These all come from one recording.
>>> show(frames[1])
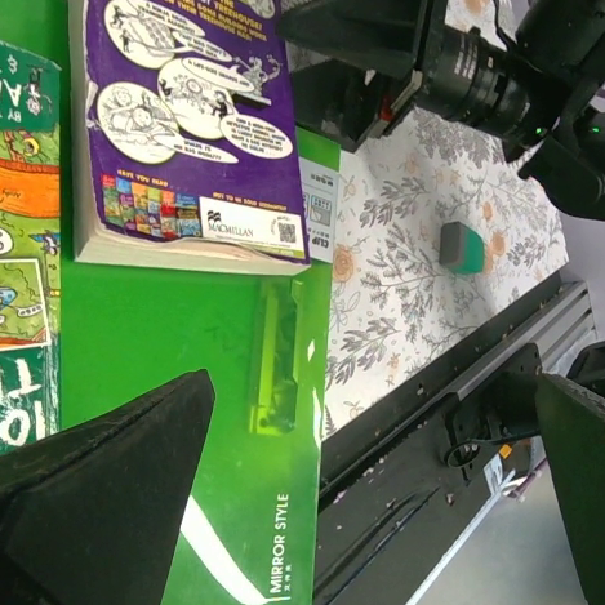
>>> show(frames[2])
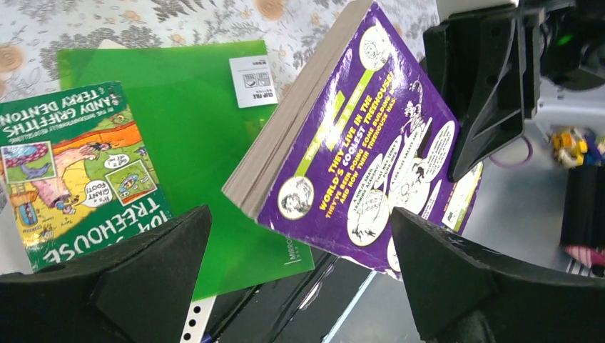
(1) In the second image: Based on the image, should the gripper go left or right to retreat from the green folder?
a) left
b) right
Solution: b)
